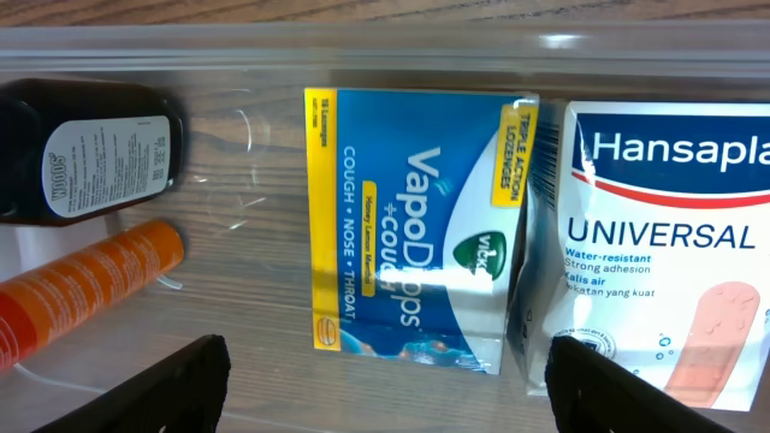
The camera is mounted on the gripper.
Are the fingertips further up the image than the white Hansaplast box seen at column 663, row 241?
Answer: no
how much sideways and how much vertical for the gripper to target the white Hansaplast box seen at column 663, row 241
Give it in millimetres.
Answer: 87 right; 14 up
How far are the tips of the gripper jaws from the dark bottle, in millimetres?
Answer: 133
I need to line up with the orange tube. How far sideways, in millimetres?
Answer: 120 left
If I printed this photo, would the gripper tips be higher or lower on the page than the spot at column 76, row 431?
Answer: higher
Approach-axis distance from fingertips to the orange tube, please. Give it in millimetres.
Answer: 59
